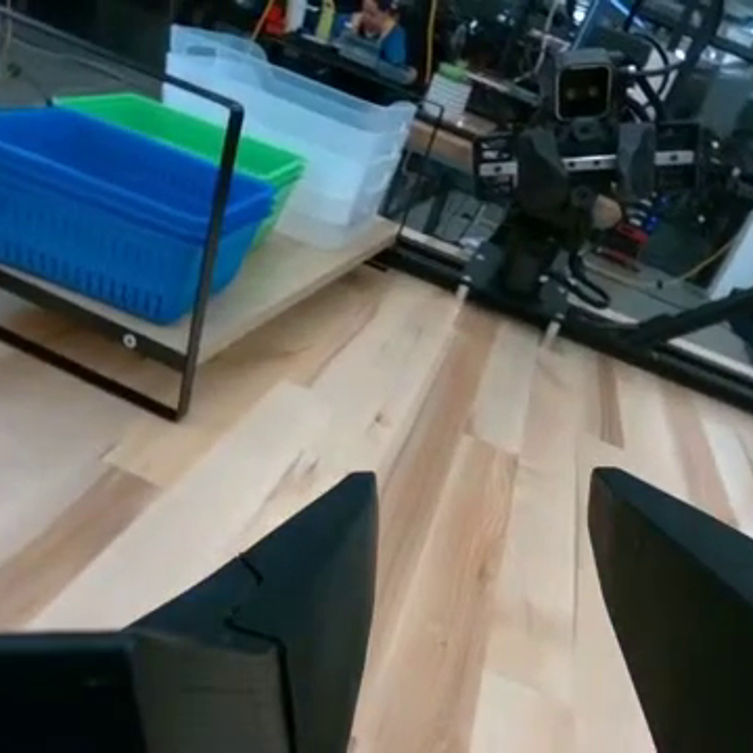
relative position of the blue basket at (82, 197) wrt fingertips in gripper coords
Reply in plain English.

About 7.3 inches to the left, 1.1 inches up and 10.3 inches forward.

